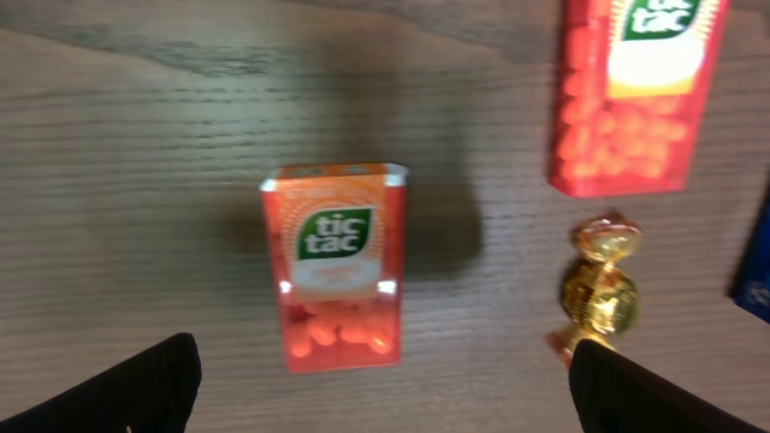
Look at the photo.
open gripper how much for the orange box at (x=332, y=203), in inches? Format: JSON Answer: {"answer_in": 1.5}
